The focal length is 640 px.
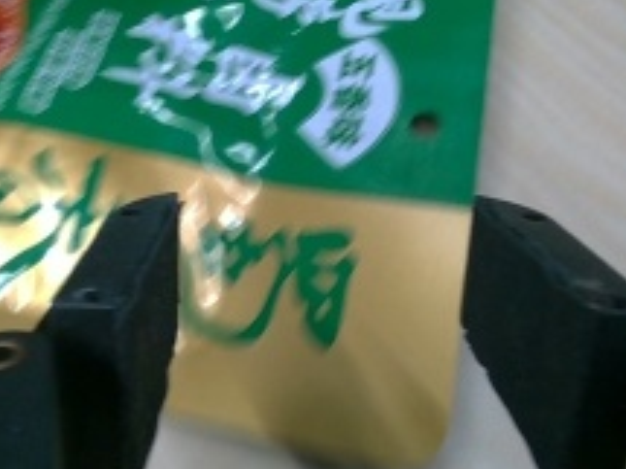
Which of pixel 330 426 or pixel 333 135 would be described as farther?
pixel 333 135

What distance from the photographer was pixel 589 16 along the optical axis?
0.637 feet

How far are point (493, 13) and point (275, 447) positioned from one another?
14.2cm

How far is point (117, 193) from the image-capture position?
15.8 cm

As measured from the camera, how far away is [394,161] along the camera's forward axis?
0.528 ft

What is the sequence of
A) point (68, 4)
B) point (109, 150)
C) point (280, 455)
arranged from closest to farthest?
1. point (280, 455)
2. point (109, 150)
3. point (68, 4)

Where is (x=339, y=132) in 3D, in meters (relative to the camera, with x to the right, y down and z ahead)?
(0.006, -0.026, 0.164)

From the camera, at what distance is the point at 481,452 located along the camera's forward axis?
13.7cm

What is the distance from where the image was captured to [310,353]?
14.4 centimetres

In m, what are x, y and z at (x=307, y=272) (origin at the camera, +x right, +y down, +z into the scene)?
(-0.002, 0.009, 0.151)

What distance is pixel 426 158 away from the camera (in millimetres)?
162

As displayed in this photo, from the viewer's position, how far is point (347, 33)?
0.574 ft

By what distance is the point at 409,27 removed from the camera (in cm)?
17.7

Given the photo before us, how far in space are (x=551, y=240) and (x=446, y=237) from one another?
6.5 cm

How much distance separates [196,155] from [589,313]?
0.359ft

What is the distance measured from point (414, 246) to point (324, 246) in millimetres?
21

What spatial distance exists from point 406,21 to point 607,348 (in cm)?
12.7

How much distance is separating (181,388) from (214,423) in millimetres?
11

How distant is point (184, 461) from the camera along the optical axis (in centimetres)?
13.4

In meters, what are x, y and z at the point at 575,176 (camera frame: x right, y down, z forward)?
(0.067, -0.015, 0.168)

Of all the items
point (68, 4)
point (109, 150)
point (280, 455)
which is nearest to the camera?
point (280, 455)

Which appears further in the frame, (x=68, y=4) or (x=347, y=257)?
(x=68, y=4)
